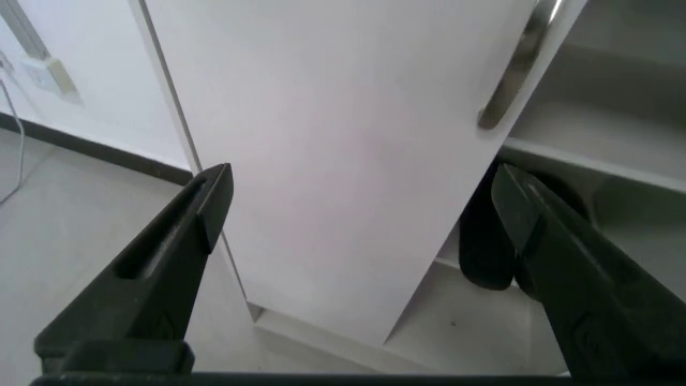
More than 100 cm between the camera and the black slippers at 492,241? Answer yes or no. No
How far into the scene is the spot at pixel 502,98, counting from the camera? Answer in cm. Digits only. 22.0
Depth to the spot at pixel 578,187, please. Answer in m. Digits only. 0.575
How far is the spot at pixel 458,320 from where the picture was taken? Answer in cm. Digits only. 70.6
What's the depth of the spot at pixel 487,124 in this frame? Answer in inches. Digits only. 9.3
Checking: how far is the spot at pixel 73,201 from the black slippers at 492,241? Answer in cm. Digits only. 117.9
